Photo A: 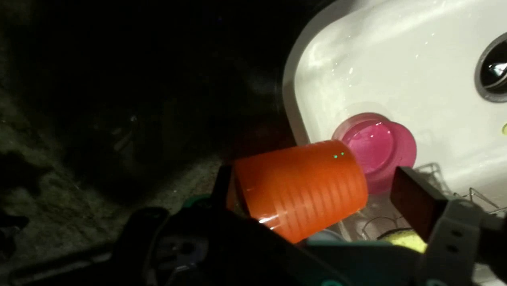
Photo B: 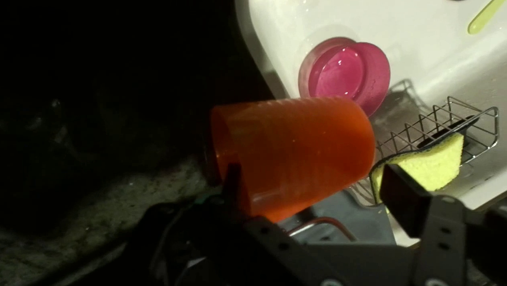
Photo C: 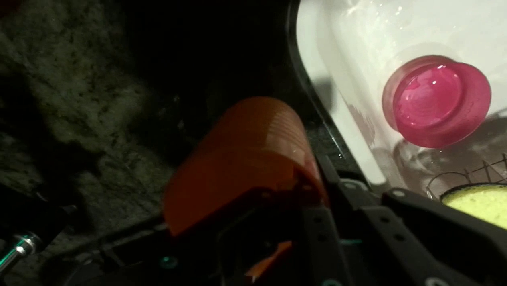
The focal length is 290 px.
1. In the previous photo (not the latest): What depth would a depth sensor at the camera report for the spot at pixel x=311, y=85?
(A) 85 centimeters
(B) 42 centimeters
(B) 42 centimeters
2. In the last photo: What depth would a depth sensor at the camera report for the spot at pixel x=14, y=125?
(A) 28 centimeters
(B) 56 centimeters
(A) 28 centimeters
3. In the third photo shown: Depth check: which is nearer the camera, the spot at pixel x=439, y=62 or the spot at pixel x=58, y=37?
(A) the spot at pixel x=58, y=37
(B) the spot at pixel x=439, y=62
(A) the spot at pixel x=58, y=37
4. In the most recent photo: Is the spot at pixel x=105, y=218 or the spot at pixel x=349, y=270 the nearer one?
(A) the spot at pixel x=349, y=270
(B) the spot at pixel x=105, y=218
(A) the spot at pixel x=349, y=270
